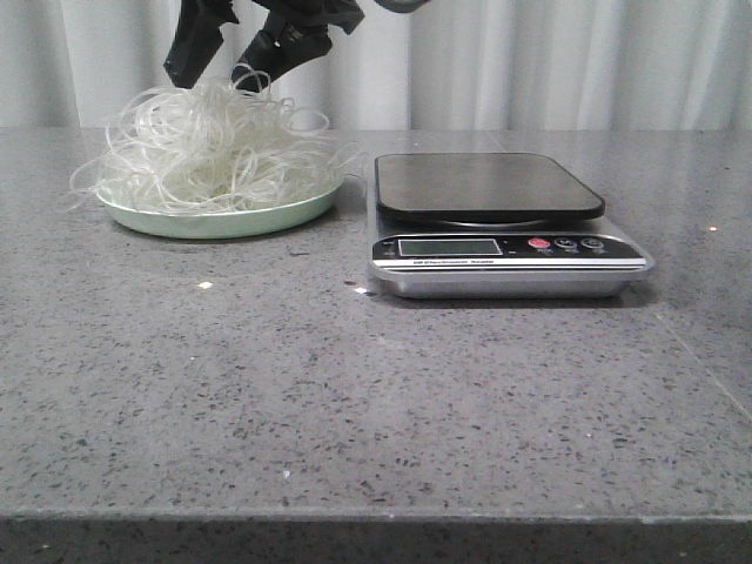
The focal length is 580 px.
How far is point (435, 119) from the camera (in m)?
0.834
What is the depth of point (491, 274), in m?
0.284
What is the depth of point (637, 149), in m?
0.835
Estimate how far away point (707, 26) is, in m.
0.717
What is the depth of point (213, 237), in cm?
37.4
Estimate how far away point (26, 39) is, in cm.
75.9
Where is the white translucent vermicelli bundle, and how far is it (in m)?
(207, 146), 0.773 m
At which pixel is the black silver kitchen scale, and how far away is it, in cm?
(518, 226), 34.2 cm
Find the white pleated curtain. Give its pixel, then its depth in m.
(66, 65), 0.827 m
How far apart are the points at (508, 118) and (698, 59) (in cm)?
24.3
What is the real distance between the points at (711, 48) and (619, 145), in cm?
16.0
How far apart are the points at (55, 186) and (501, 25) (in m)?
0.646
